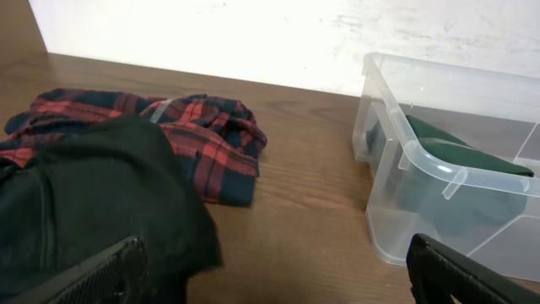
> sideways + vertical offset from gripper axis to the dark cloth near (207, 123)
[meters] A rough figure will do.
It's 0.08 m left and 0.04 m down in the gripper's frame.
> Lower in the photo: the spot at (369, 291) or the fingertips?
The spot at (369, 291) is lower in the photo.
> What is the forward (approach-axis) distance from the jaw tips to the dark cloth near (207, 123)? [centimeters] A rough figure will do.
24 cm ahead.
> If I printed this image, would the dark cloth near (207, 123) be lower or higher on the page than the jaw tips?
The dark cloth near (207, 123) is higher in the image.
